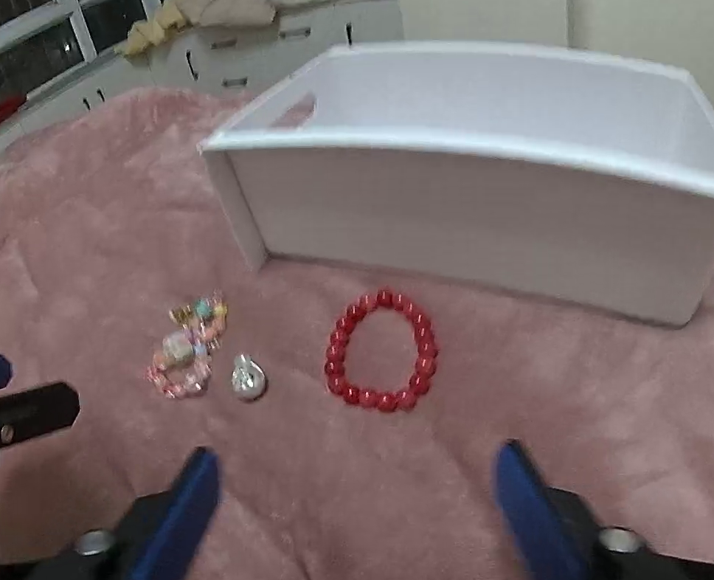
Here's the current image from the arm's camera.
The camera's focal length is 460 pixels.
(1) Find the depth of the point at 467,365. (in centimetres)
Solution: 21.6 cm.
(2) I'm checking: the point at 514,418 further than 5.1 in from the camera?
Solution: Yes.
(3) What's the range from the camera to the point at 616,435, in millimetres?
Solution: 168 mm.
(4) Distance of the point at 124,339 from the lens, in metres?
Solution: 0.293 m.
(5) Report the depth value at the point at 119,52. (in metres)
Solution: 1.717 m.
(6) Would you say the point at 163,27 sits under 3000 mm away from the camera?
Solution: Yes.
